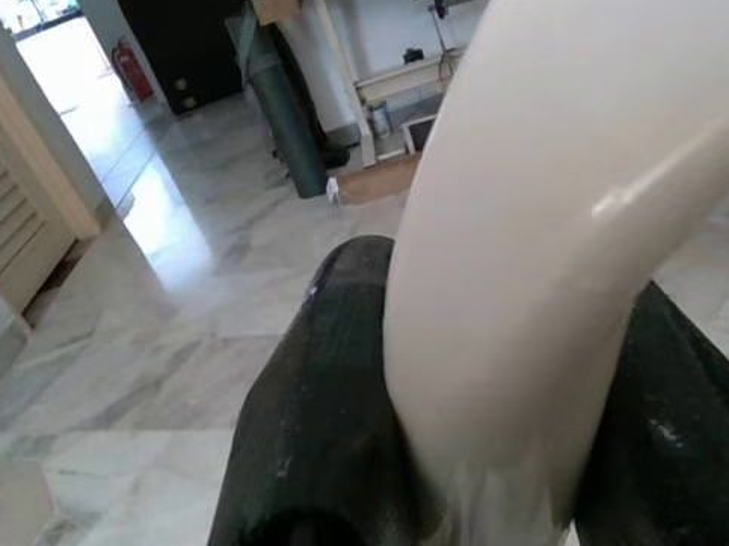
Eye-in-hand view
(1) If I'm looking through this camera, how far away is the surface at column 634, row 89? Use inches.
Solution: 2.5 in.
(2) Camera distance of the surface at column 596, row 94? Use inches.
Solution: 2.6 in.
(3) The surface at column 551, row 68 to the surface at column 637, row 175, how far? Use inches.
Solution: 0.7 in.
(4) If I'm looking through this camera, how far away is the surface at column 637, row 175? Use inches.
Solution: 2.6 in.
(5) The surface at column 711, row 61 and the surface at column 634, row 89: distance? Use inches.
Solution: 0.3 in.
